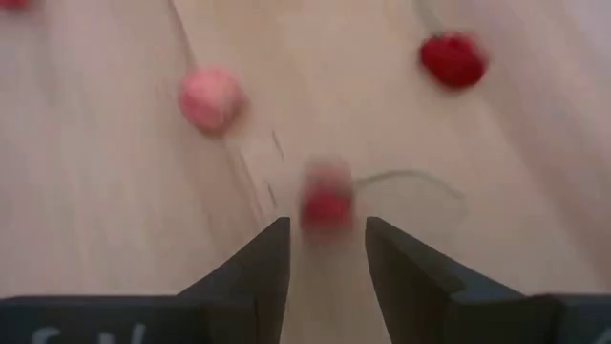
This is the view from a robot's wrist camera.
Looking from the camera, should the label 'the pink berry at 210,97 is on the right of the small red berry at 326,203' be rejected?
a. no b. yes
b
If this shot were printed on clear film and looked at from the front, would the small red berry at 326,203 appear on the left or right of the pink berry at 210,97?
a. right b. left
a
